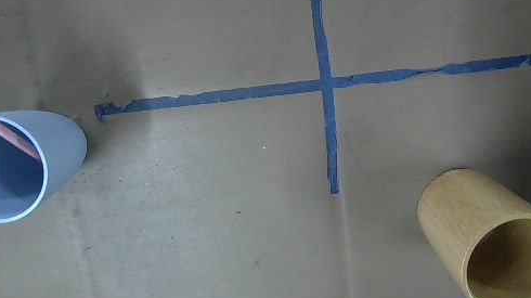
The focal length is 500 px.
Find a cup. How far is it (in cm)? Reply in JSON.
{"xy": [2, 168], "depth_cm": 40.5}
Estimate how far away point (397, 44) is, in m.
0.435
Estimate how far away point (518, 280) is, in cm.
39.1
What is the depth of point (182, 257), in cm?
47.4
